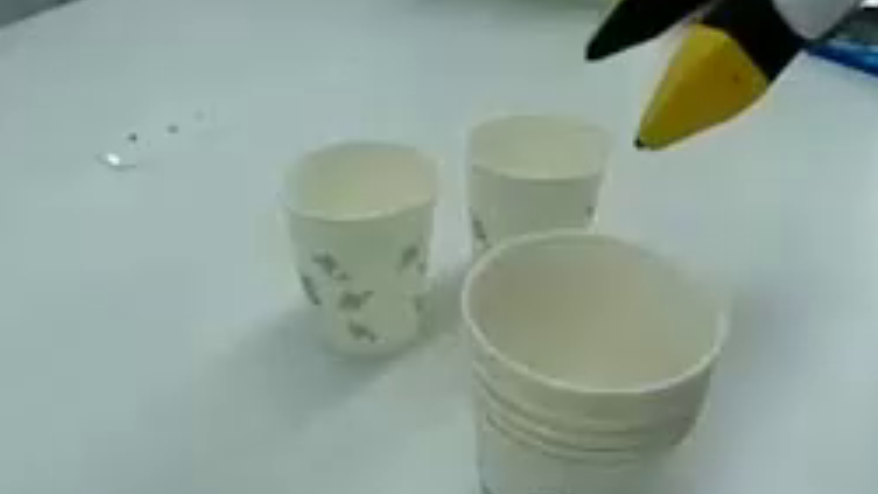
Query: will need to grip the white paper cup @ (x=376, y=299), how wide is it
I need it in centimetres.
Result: 5.8 cm, roughly.
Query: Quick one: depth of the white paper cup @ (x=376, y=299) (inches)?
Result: Roughly 12.8 in from the viewpoint.
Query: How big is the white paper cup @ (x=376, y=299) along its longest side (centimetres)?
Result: It measures roughly 9.6 cm.
